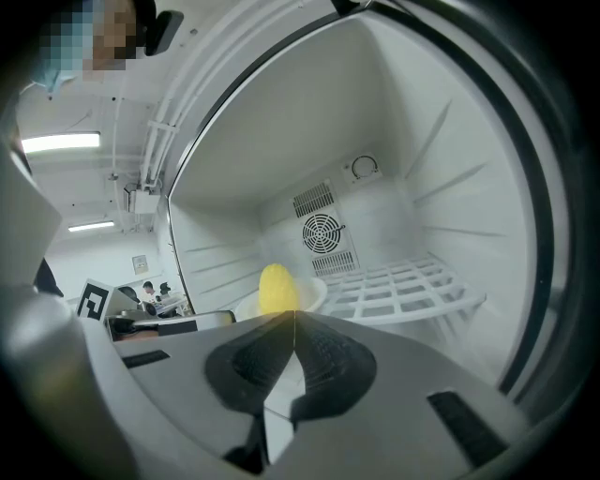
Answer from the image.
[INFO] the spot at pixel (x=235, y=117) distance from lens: 117 millimeters
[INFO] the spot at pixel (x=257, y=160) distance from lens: 202 millimeters
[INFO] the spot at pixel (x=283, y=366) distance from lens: 88 millimeters
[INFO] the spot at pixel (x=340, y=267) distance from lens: 276 millimeters
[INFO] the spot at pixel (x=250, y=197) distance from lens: 313 millimeters
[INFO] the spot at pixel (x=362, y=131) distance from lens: 175 millimeters
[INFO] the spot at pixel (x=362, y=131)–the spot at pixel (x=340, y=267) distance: 246 millimeters
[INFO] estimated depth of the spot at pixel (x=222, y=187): 240 millimeters
